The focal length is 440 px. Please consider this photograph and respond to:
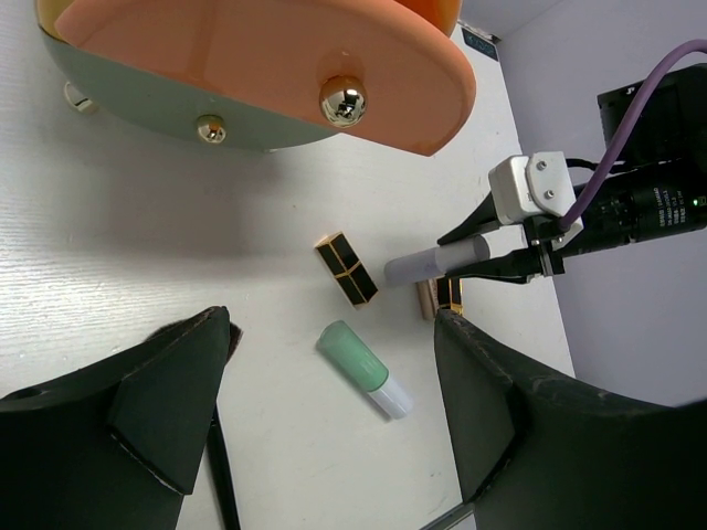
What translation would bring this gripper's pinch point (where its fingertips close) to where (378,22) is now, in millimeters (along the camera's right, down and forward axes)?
(18, -112, 17)

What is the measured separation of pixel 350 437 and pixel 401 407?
5.8cm

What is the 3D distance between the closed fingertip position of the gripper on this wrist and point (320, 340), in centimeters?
26.7

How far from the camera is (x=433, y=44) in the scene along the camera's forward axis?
0.184 metres

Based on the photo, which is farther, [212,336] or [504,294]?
[504,294]

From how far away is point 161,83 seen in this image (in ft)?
0.883

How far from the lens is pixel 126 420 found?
82mm

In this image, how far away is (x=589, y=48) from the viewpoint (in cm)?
74.1

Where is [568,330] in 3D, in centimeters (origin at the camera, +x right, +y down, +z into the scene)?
(40.7, 11.2, 78.7)

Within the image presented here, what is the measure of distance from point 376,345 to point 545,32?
708 mm

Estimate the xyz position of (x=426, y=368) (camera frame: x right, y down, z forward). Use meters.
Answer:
(0.094, 0.115, 0.501)

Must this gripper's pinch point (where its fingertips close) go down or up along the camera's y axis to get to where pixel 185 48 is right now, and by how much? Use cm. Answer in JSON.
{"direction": "up", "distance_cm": 10.5}

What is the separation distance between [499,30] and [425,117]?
0.753 m

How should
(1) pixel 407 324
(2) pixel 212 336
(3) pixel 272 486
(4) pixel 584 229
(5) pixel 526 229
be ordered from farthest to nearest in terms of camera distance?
(1) pixel 407 324, (3) pixel 272 486, (4) pixel 584 229, (5) pixel 526 229, (2) pixel 212 336

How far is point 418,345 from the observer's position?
49.9 centimetres

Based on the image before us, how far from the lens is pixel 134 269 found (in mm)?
323

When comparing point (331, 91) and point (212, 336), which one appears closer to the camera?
point (212, 336)

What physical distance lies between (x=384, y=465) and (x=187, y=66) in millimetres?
392

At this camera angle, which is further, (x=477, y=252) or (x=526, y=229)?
(x=477, y=252)

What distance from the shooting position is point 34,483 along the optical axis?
61 mm

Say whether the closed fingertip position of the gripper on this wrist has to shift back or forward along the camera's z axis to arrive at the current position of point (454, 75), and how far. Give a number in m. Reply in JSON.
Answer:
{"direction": "forward", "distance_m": 0.054}

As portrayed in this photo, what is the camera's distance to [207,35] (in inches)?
6.52

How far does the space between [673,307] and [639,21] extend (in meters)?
0.458

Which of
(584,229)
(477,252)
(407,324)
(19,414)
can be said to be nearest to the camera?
(19,414)

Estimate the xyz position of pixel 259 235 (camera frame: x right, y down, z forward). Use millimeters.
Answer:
(-79, -31, 398)

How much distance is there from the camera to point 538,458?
6.8cm

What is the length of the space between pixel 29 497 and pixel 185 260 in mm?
303
